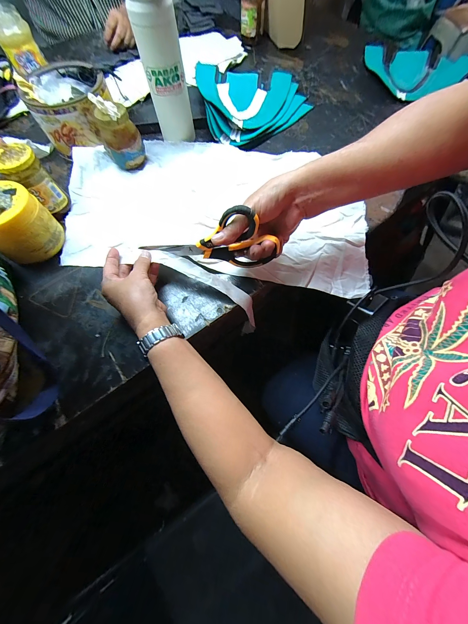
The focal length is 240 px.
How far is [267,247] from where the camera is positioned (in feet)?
0.973

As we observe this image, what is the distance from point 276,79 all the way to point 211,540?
95.0 cm

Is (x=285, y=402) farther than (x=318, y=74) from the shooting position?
No

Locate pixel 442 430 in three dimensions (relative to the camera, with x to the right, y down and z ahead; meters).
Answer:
(0.147, 0.084, 0.168)

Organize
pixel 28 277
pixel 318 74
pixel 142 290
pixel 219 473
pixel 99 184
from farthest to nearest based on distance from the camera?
pixel 318 74
pixel 99 184
pixel 28 277
pixel 142 290
pixel 219 473

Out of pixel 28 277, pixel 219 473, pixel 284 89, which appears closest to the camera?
pixel 219 473

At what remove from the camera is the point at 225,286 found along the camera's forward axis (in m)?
0.355

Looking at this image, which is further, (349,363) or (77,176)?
(77,176)

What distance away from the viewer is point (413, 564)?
0.426 feet

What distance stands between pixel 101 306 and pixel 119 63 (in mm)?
656

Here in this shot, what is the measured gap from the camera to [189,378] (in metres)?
0.263

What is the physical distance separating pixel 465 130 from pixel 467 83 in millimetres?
45

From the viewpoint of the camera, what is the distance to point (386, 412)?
0.221 meters

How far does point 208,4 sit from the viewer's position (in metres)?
0.662

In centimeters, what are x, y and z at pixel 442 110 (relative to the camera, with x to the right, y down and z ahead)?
(20.8, -20.2, 23.7)

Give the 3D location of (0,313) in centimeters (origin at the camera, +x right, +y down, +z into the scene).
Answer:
(-24.1, 0.2, 24.4)

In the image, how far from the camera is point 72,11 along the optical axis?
74.5 cm

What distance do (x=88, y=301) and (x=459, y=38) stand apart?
1681 millimetres

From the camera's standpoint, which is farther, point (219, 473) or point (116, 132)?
point (116, 132)

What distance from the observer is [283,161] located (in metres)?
0.481

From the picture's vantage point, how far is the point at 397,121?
0.254 metres

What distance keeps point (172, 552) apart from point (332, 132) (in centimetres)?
87.1

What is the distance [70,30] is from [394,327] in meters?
1.287
